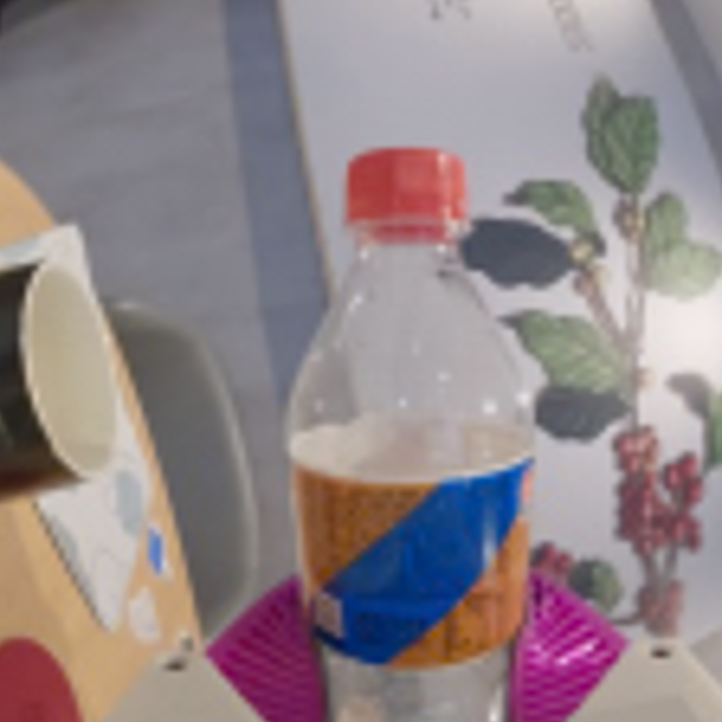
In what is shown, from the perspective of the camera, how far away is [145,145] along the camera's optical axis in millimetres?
1331

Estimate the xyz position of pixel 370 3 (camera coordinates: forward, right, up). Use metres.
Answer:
(1.352, 0.005, 1.000)

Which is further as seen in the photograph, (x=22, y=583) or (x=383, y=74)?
(x=383, y=74)

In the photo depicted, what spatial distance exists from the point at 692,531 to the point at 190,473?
1.291m

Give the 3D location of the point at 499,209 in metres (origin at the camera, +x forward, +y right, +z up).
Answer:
(1.323, 0.336, 0.374)

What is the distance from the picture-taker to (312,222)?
1339 millimetres

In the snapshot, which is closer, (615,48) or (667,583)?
(667,583)

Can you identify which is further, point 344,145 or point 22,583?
point 344,145

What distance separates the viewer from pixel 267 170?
1344 millimetres

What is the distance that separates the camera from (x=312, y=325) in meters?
1.324

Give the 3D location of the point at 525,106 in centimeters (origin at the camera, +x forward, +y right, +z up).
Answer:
(135.0, 42.7, 68.1)

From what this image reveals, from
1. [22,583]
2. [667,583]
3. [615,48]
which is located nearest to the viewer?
[22,583]

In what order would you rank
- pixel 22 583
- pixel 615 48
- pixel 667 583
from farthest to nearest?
1. pixel 615 48
2. pixel 667 583
3. pixel 22 583

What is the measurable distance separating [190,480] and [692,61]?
190.3cm

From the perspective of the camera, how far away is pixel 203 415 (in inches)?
44.23

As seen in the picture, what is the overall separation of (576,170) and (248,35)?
979 millimetres

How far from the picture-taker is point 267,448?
4.262 feet

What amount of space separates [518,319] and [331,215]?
20.01 inches

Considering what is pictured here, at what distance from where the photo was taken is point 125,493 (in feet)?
1.556

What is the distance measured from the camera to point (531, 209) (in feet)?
4.359

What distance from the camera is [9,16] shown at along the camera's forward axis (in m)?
1.332

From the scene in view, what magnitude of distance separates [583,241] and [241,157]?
0.893 m

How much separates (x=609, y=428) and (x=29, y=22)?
2.145 metres
